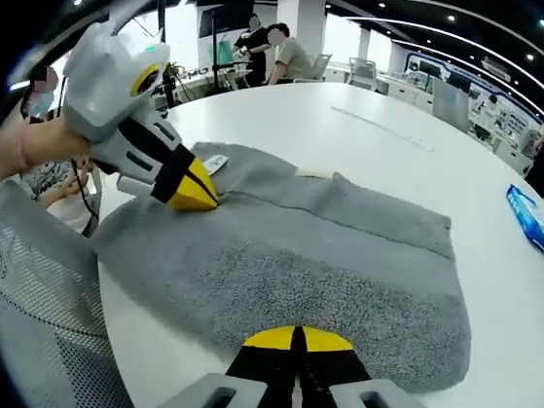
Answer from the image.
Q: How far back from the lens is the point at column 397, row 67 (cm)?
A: 396.6 centimeters
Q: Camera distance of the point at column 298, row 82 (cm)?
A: 176.9 centimeters
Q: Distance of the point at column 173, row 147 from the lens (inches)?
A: 6.9 inches
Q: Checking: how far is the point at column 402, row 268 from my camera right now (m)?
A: 0.128 meters
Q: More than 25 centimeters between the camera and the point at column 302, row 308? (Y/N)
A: N
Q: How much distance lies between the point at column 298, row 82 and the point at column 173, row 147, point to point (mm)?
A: 1997 millimeters
